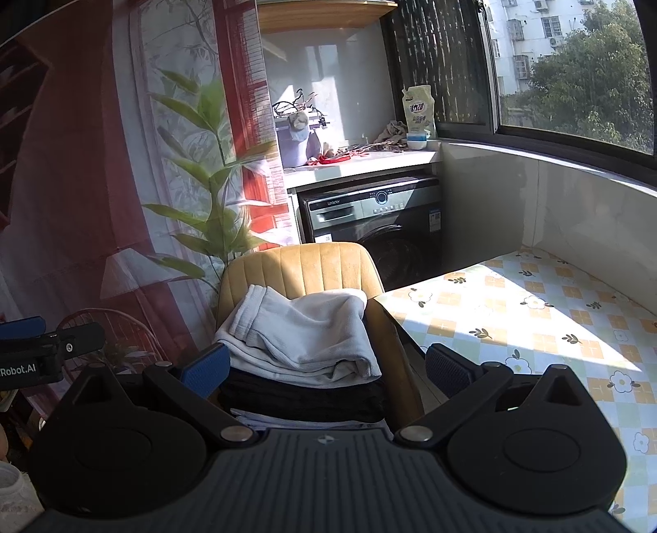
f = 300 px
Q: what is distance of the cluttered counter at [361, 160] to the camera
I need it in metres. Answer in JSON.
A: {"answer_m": 1.074}
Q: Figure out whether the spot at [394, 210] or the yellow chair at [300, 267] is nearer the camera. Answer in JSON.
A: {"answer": "yellow chair at [300, 267]"}
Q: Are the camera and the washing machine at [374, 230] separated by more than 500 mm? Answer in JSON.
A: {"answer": true}
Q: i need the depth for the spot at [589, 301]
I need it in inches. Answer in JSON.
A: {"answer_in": 20.2}
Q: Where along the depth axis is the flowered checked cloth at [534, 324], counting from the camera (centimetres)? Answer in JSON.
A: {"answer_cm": 50.2}
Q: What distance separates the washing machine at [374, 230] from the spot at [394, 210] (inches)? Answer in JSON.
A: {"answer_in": 4.3}
